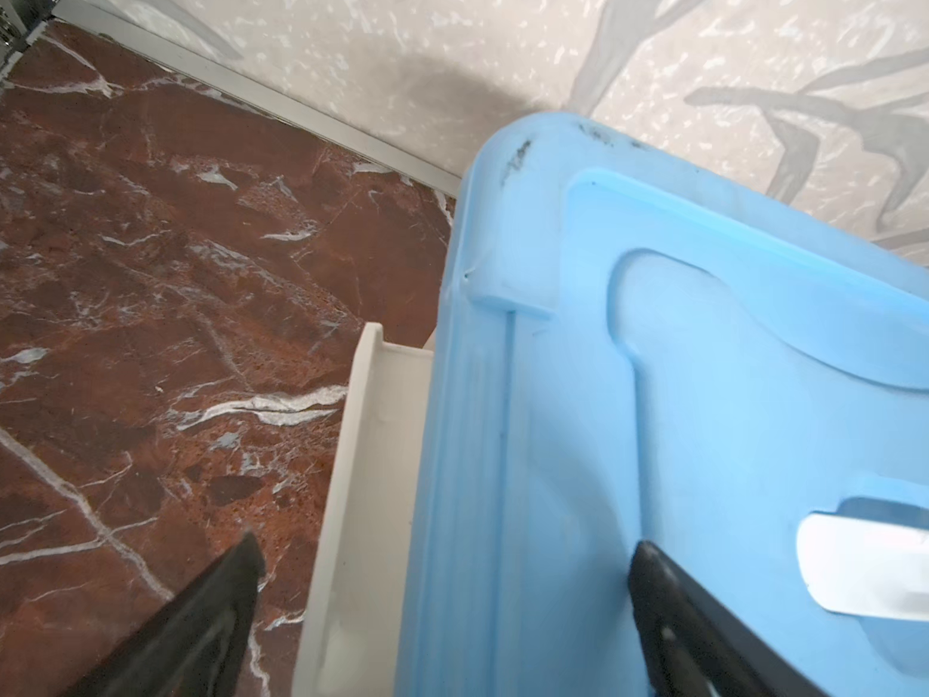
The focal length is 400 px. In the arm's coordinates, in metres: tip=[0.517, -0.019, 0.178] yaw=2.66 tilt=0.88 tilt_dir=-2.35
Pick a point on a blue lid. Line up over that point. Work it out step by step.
Blue lid: pixel (701, 372)
Where the gripper would land: (438, 570)
Error right in the picture ~ 0.079 m
Error up in the picture ~ 0.047 m
Picture right, in the arm's axes = (cos(yaw), sin(yaw)) = (cos(2.66), sin(2.66)) = (-0.886, 0.463)
Picture up, in the arm's axes = (-sin(yaw), cos(yaw)) = (-0.463, -0.886)
Move = error right * picture right + error up * picture up = 0.079 * (-0.886, 0.463) + 0.047 * (-0.463, -0.886) = (-0.092, -0.005) m
Goal = tip + move = (0.517, -0.019) + (-0.092, -0.005) = (0.425, -0.024) m
Length of the move = sqrt((-0.092)**2 + (-0.005)**2) = 0.092 m
Lined up already (within 0.02 m)? 0.092 >= 0.02, so no
